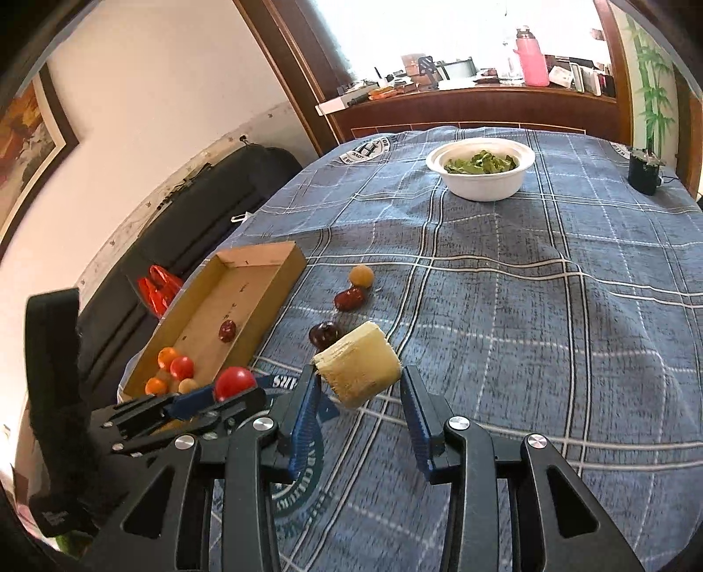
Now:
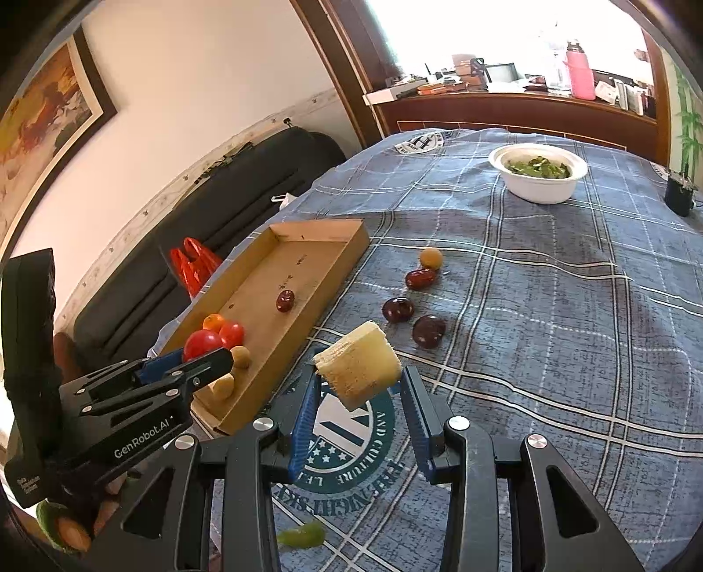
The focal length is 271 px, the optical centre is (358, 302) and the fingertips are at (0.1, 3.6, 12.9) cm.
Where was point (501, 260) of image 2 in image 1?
[437, 269]
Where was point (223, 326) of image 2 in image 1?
[174, 360]
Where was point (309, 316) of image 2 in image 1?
[246, 346]
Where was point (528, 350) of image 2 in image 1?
[462, 370]
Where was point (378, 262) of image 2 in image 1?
[312, 283]
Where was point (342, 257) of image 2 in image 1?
[274, 284]
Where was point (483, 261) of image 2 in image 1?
[417, 273]
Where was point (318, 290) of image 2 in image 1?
[250, 319]
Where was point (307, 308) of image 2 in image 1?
[241, 338]
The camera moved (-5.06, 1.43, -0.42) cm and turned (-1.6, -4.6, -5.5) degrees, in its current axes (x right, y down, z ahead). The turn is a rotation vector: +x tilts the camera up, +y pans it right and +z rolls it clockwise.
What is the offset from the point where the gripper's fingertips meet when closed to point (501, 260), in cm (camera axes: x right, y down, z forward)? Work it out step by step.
Match in image 1: (437, 269)
Lens distortion: too large to triangulate
Depth ≈ 26.1 cm
Right of the camera ≈ 15.5 cm
Down from the camera ≈ -4.6 cm
From the fingertips = (right, down, depth) − fingertips = (15.5, -4.6, 26.1) − (0.1, 3.6, 12.9) = (15.4, -8.2, 13.2) cm
Would closing now pinch that exact spot? no
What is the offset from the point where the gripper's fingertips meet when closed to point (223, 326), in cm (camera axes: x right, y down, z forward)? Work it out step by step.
Match in image 1: (174, 360)
Lens distortion: too large to triangulate
Depth ≈ 30.7 cm
Right of the camera ≈ -16.8 cm
Down from the camera ≈ 3.0 cm
From the fingertips = (right, down, depth) − fingertips = (-16.8, 3.0, 30.7) − (0.1, 3.6, 12.9) = (-16.9, -0.6, 17.8) cm
Would closing now pinch that exact spot? no
